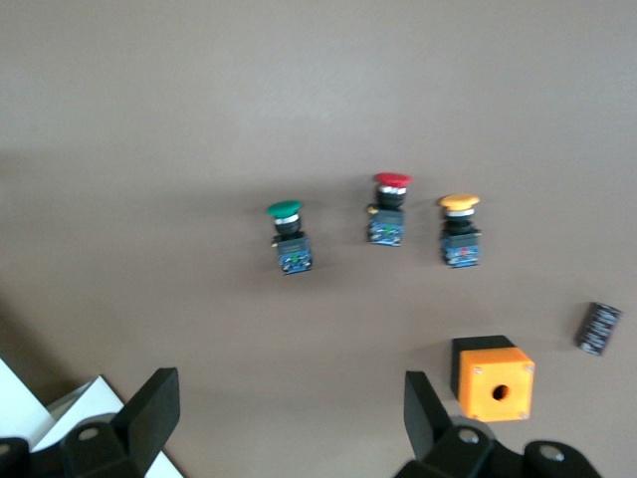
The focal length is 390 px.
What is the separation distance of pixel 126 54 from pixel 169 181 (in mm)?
135

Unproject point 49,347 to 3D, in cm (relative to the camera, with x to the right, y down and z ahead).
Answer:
(-33.9, 13.3, 47.6)

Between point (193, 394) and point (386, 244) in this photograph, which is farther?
point (193, 394)

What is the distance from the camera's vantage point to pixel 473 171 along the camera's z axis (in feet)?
1.445

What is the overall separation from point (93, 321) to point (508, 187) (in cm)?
52.4

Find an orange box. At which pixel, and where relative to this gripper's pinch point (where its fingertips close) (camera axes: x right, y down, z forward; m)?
[493, 376], offset (0.209, 0.097, 0.277)

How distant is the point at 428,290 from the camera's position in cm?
47.6

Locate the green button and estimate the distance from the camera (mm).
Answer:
[289, 240], 432 mm

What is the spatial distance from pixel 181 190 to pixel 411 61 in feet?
0.945

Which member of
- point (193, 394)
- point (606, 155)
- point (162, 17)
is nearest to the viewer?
point (162, 17)

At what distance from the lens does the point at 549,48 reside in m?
0.409

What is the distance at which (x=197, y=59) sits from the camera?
39.9 centimetres

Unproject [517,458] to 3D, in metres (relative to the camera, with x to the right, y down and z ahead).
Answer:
(0.053, 0.059, 0.103)

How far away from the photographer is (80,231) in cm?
44.1

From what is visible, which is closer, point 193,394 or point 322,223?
point 322,223

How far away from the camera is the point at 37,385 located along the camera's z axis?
488mm

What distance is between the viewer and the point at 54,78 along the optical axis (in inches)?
15.67

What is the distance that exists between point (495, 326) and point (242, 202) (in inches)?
13.90

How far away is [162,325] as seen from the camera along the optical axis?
47.5cm
